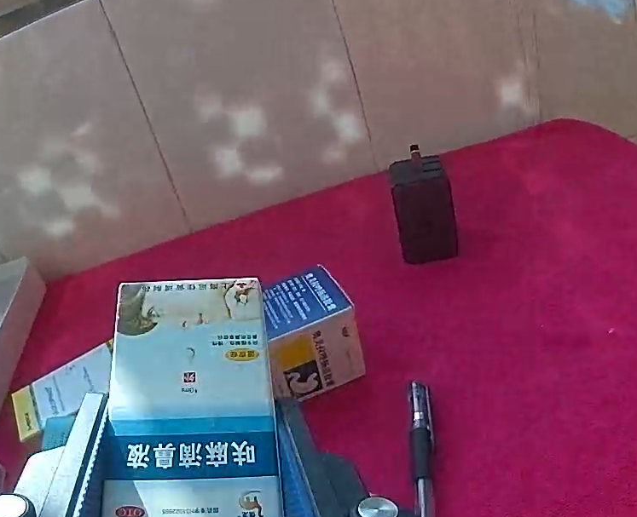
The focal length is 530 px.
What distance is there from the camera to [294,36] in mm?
452

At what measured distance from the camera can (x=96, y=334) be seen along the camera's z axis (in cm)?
39.6

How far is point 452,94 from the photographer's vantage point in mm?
512

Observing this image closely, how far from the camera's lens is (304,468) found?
9.1cm

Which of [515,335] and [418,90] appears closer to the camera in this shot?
[515,335]

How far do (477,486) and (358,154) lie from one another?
0.36 metres

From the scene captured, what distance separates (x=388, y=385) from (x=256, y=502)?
204 millimetres

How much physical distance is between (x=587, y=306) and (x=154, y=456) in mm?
290

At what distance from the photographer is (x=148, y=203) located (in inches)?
19.32

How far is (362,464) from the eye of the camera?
0.25 metres

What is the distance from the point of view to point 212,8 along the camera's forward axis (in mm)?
423

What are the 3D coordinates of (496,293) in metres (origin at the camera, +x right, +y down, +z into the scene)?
(0.120, 0.021, 0.335)

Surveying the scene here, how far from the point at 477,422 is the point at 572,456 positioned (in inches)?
2.19

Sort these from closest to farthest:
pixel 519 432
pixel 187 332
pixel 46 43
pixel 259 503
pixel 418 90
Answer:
pixel 259 503, pixel 187 332, pixel 519 432, pixel 46 43, pixel 418 90

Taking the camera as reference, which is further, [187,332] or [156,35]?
[156,35]

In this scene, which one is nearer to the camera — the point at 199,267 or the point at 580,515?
the point at 580,515

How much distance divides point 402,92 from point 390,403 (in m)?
0.33

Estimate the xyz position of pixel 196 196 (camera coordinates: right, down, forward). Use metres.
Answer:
(-0.117, -0.061, 0.499)

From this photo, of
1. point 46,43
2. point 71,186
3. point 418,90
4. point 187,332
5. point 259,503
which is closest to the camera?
point 259,503

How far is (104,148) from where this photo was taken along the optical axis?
1.491 feet

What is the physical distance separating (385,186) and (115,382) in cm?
41.8

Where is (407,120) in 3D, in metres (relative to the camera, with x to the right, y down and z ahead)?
(0.093, -0.137, 0.514)

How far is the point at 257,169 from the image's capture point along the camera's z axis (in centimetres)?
50.1
